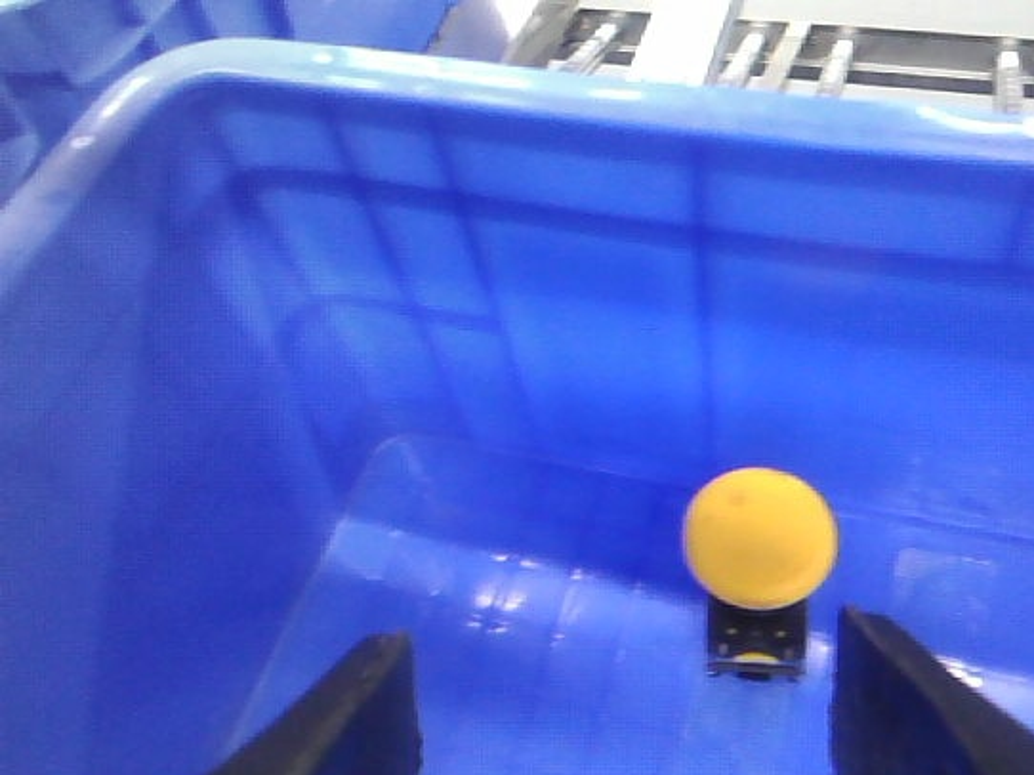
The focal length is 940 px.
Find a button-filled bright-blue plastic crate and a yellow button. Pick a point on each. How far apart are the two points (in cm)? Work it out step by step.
Button-filled bright-blue plastic crate: pixel (388, 342), depth: about 30.8 cm
Yellow button: pixel (760, 539), depth: about 23.8 cm
Offset across the image: about 12.4 cm
Depth offset = 30.8 - 23.8 = 7.0 cm
Straight-line distance = sqrt(offset across the image^2 + depth offset^2) = sqrt(12.4^2 + 7.0^2) = 14.2 cm
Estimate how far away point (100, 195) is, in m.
0.22
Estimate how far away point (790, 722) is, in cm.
28.8
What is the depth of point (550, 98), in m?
0.21
